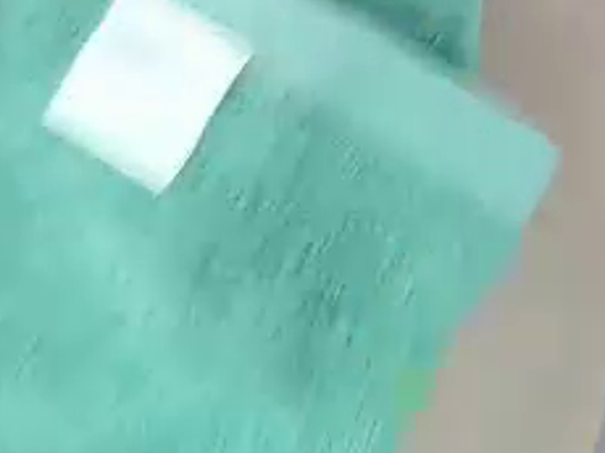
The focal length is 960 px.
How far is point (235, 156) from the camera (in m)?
0.190
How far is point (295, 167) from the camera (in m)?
0.188
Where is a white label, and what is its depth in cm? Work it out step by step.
Pixel: (143, 82)
Opposite edges: (100, 159), (192, 8)
Size in the image = √((192 − 100)² + (159 − 8)²) = 177 px
Physical size ≈ 3.6 cm
Distance = focal length × physical size / size in the image = 960 × 3.6 / 177 = 19.5 cm
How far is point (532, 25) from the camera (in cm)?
23.1
